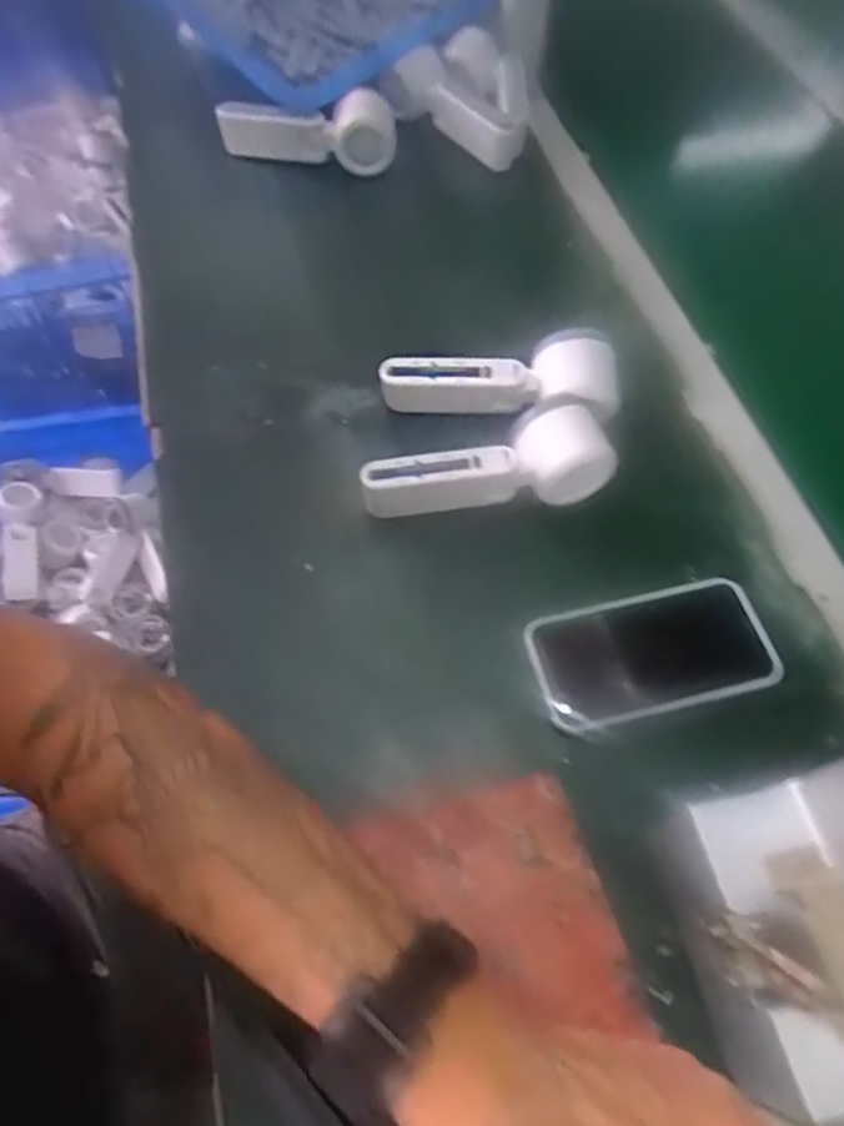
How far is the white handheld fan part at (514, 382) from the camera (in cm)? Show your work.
Edge pixels: (378, 370), (619, 377)
True span ≈ 17.1 cm
Span in the image = √((619 − 378)² + (377 − 370)²) = 241 px
Focal length ≈ 710 px
Depth = focal length × true span ÷ span in the image = 710 × 17.1 ÷ 241 = 50.4 cm
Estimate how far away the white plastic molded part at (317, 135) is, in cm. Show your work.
Edge pixels: (224, 147), (396, 128)
True span ≈ 15.3 cm
Span in the image = √((396 − 224)² + (147 − 128)²) = 173 px
Depth = focal length × true span ÷ span in the image = 710 × 15.3 ÷ 173 = 62.8 cm
